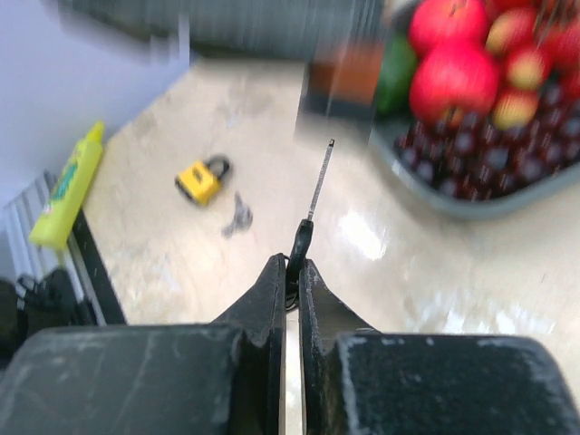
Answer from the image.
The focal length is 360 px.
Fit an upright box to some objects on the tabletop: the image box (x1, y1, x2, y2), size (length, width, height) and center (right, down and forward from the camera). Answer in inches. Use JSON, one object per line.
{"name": "yellow padlock", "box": [175, 156, 231, 207], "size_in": [2.8, 1.9, 1.2], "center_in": [-4.0, -1.9, 17.7]}

